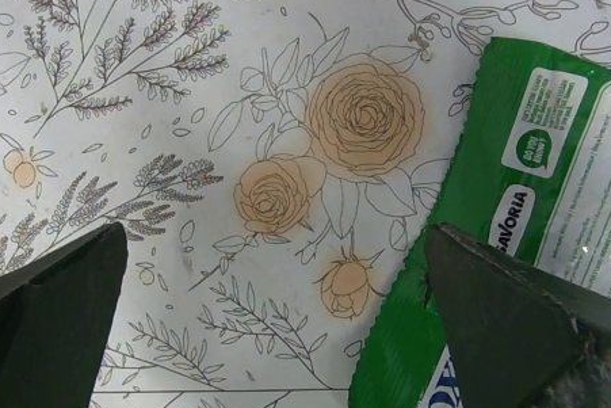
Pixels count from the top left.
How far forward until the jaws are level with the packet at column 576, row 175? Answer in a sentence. In the pointing direction, the distance still to close between the jaws and the packet at column 576, row 175 is 0.6 centimetres.
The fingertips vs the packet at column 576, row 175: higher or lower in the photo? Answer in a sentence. In the photo, the fingertips appear lower than the packet at column 576, row 175.
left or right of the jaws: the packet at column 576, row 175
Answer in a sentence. The lateral correction needed for the packet at column 576, row 175 is to the right.
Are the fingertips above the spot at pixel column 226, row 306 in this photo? Yes.
